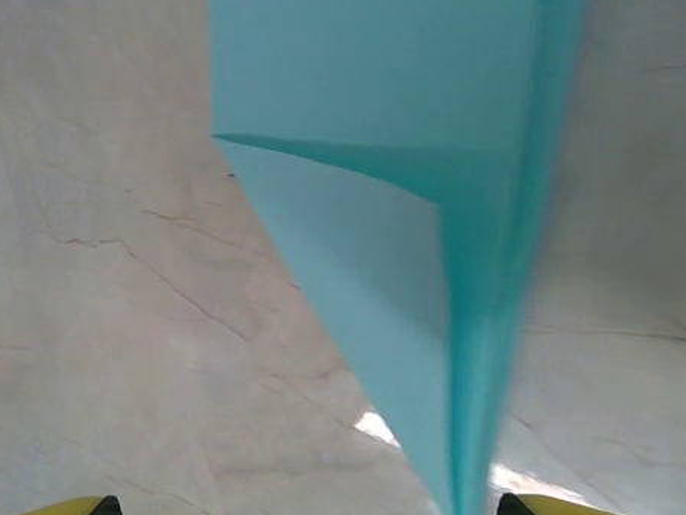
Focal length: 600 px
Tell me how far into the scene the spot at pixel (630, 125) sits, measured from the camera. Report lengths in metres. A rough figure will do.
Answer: 0.13 metres
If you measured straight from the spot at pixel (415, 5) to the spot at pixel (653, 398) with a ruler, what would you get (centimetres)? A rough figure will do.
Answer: 10 centimetres
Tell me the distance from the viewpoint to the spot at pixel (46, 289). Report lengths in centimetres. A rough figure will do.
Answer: 22 centimetres
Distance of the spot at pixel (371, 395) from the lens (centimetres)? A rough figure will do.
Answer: 16 centimetres
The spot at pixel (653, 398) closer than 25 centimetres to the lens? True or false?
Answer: True
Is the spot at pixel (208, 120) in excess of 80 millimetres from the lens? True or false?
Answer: True
